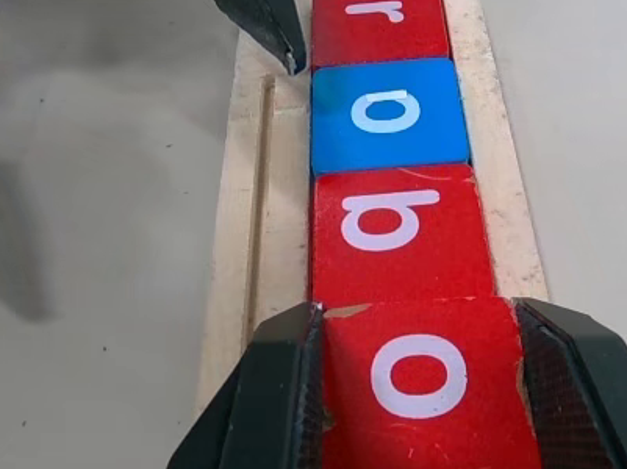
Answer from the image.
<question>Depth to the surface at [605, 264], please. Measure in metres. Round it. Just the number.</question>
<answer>0.11</answer>
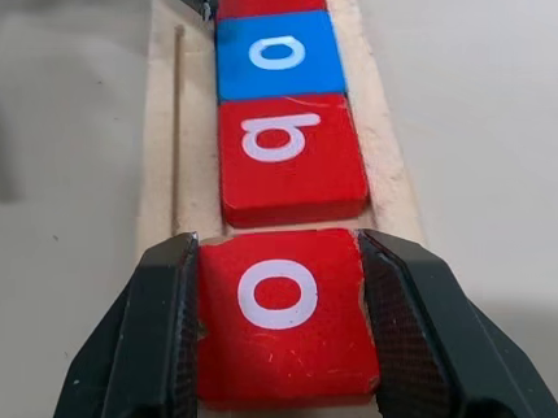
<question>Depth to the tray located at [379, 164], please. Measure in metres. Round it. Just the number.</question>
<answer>0.12</answer>
